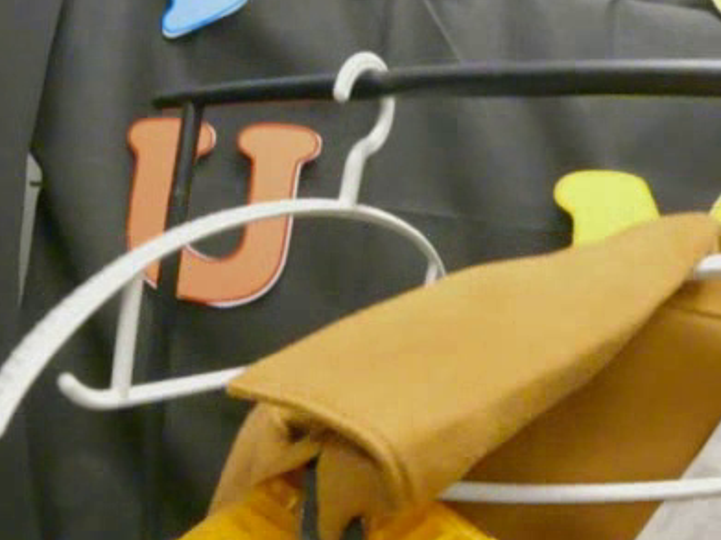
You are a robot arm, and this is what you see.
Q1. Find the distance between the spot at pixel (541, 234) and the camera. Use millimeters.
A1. Approximately 692 mm.

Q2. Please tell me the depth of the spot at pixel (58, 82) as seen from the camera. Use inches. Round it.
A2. Approximately 32 in.

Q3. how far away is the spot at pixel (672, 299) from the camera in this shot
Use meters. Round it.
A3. Approximately 0.17 m.

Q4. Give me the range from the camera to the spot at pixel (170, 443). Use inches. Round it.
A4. Approximately 33 in.

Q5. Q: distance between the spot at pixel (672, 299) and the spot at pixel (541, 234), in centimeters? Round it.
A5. Approximately 54 cm.

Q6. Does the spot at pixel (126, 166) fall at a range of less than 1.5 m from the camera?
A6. Yep.

